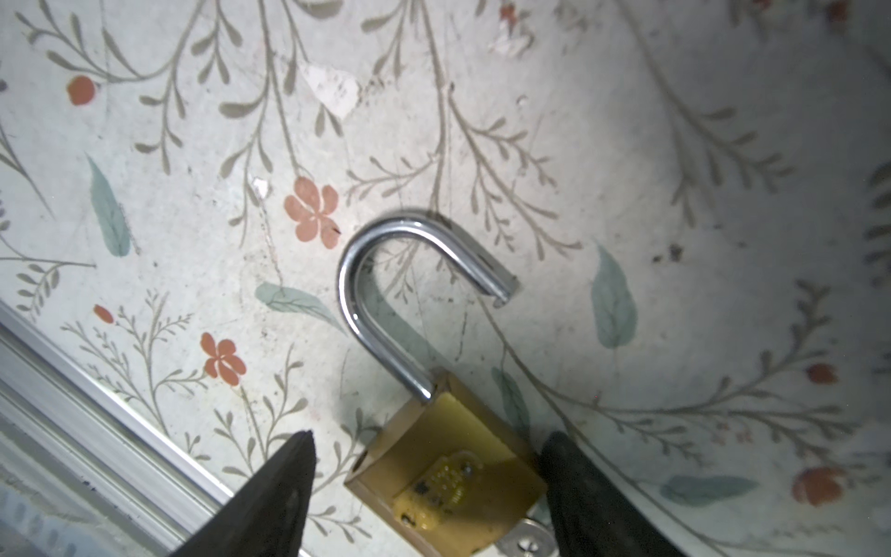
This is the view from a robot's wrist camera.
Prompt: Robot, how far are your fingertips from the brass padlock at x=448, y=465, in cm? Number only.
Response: 1.1

